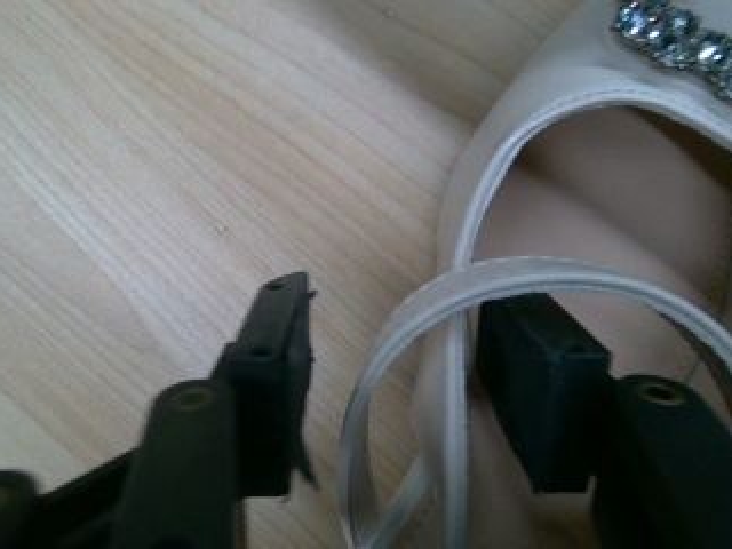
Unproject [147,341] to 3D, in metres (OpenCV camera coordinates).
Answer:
(-0.062, 0.019, 0.138)

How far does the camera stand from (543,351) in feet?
0.23

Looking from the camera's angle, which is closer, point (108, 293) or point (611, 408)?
point (611, 408)

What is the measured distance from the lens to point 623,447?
0.06 m

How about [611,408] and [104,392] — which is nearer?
[611,408]

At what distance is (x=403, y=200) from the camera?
0.450 feet

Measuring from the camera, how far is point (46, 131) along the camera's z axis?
0.449 ft

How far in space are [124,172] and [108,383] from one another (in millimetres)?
60

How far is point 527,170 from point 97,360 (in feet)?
0.43

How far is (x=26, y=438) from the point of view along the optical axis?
13.9cm

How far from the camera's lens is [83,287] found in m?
0.14

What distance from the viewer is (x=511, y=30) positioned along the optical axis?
0.446ft

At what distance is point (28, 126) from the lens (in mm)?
137

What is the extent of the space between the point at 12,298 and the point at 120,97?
6.5 centimetres

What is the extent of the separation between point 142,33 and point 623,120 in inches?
5.30

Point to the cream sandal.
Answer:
(623, 284)

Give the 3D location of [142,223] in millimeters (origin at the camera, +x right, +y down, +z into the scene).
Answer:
(-62, -14, 137)
